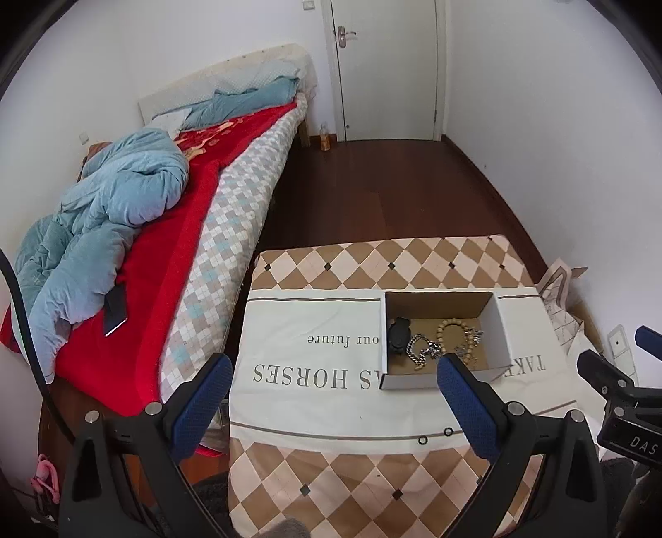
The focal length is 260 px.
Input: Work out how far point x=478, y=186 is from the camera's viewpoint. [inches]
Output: roughly 55 in
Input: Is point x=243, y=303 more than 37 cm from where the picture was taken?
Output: yep
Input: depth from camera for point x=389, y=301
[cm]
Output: roughly 36 cm
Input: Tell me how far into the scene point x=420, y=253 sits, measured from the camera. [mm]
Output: roughly 479 mm
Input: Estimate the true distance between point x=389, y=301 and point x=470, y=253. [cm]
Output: roughly 24 cm
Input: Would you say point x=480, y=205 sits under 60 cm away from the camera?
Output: nope
